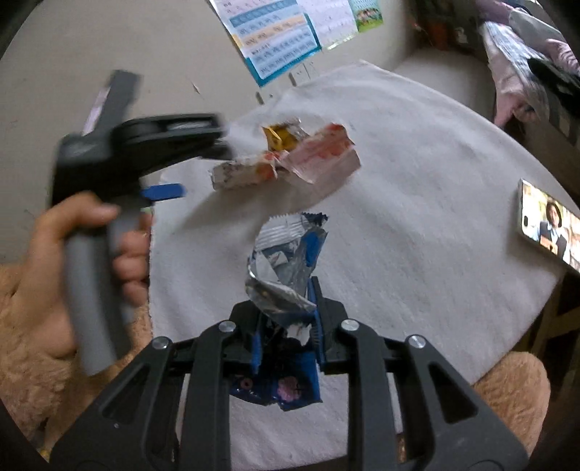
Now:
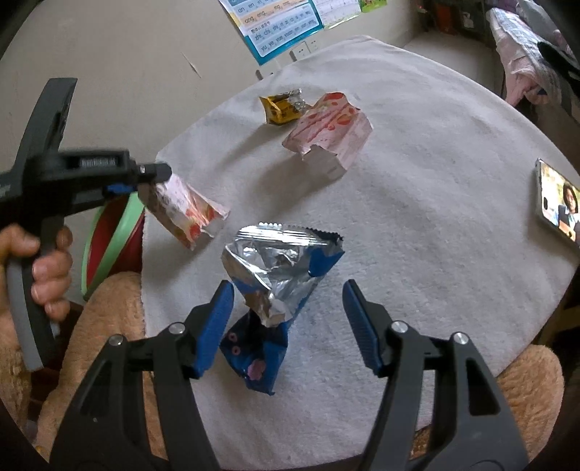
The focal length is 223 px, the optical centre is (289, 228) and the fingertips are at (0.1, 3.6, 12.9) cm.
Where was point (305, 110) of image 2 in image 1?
[304, 139]
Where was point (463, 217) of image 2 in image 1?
[445, 239]
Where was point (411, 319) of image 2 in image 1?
[397, 330]
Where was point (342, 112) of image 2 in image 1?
[337, 143]
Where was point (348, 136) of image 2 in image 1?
[341, 165]
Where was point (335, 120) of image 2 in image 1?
[331, 150]
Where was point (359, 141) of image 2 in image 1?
[351, 170]
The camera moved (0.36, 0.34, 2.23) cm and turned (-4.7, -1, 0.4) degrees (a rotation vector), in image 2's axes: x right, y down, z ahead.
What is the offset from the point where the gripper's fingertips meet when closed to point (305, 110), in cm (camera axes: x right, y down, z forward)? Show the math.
In image 1: (304, 139)
Lens distortion: too large to triangulate
Estimated depth ≈ 24.7 cm
Right of the camera ≈ 2.1 cm
Down from the camera ≈ -14.5 cm
From the fingertips = (right, down, depth) - fingertips = (2.1, -14.5, 24.7) - (0.1, 3.6, 12.9) = (2.0, -18.1, 11.8) cm
Would the fingertips close on that exact spot? no
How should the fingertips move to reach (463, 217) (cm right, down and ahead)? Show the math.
In image 1: (445, 239)
Lens distortion: too large to triangulate
Estimated depth ≈ 13.4 cm
Right of the camera ≈ 13.5 cm
Down from the camera ≈ -0.8 cm
From the fingertips = (right, down, depth) - fingertips = (13.5, -0.8, 13.4) - (0.1, 3.6, 12.9) = (13.4, -4.4, 0.5) cm
Would the fingertips close on that exact spot? no
